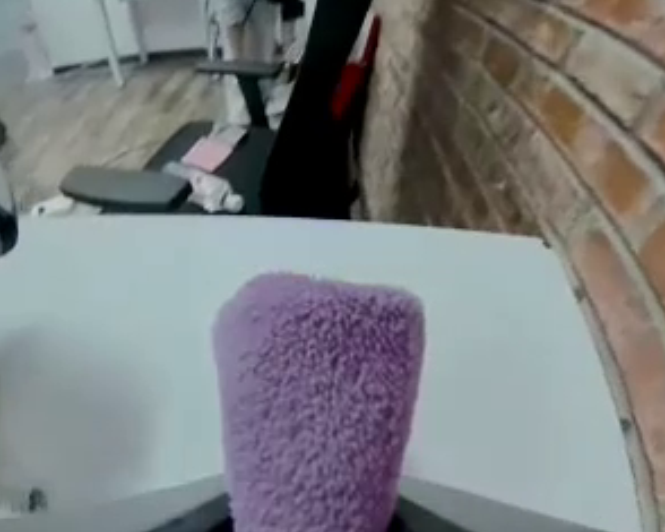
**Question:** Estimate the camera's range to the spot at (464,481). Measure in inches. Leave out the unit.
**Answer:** 6.9

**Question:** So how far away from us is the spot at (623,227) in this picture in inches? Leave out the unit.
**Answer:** 8.9

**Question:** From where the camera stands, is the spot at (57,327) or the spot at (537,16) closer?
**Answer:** spot at (57,327)

